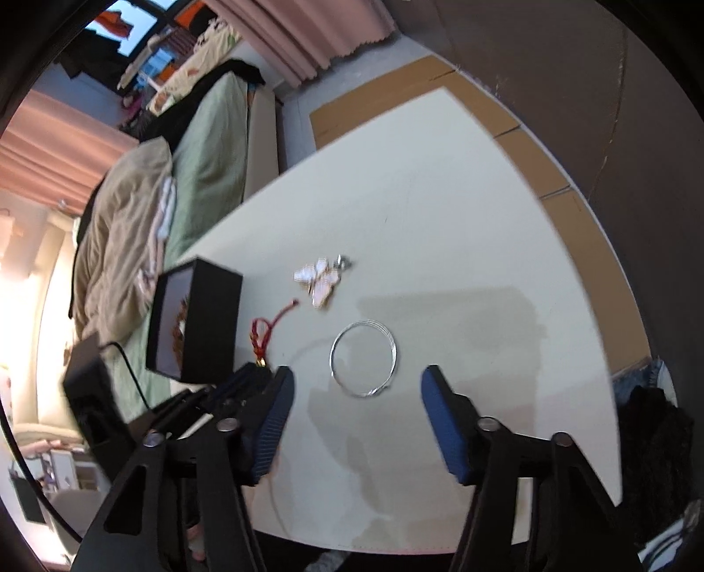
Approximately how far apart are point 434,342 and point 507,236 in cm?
8.1

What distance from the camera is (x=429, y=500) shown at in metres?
0.133

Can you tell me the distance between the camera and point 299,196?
0.822 ft

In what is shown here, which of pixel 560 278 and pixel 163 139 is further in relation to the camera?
pixel 163 139

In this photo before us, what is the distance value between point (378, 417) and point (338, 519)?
0.093 m

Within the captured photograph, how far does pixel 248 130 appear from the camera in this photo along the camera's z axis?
76.4cm

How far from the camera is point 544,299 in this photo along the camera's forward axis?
12.8cm

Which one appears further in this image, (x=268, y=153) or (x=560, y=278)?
(x=268, y=153)

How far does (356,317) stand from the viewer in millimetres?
189

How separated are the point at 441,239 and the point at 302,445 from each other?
0.181 m

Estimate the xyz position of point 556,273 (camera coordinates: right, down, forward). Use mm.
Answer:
(117, -17, 126)

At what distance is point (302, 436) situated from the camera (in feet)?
0.616

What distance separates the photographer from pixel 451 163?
17.6cm

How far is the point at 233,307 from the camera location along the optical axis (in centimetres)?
25.3

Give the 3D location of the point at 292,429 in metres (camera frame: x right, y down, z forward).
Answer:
(-0.050, 0.100, 0.193)

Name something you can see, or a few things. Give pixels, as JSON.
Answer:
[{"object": "silver bangle", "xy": [364, 359]}]

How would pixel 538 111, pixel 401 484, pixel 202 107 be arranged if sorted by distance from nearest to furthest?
1. pixel 401 484
2. pixel 538 111
3. pixel 202 107

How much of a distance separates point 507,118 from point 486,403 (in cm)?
87.8
